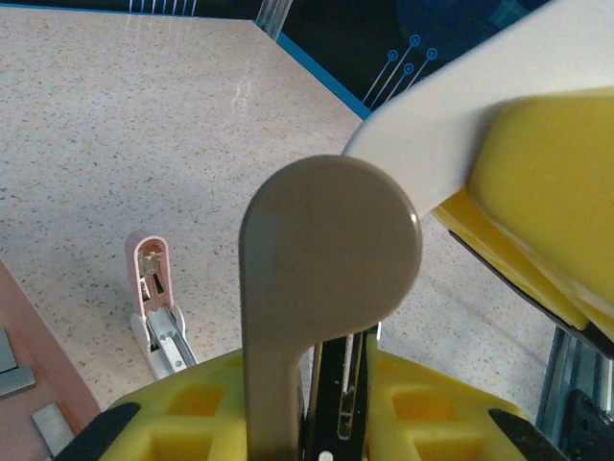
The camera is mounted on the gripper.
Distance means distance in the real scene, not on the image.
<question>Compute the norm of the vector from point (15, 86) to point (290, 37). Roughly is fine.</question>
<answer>The real-world distance between point (15, 86) and point (290, 37) is approximately 525 millimetres.</answer>
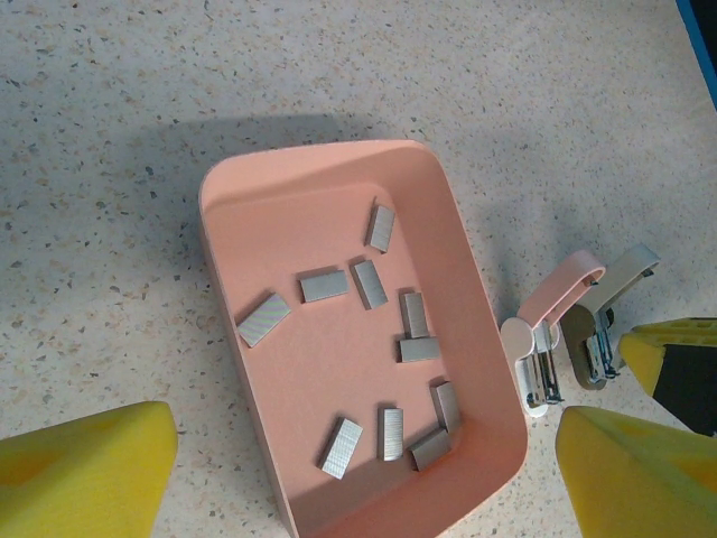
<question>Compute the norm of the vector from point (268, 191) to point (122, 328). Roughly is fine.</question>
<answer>The real-world distance between point (268, 191) and point (122, 328) is approximately 93 millimetres.</answer>
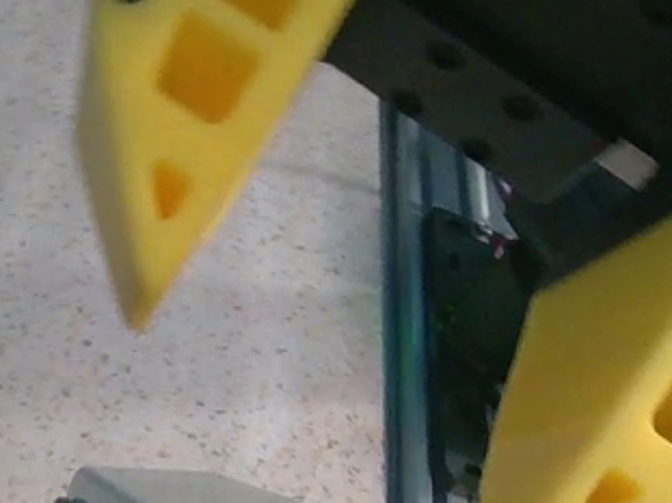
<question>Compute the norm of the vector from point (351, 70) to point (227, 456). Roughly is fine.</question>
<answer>The real-world distance between point (351, 70) and point (227, 456) is approximately 239 millimetres.</answer>
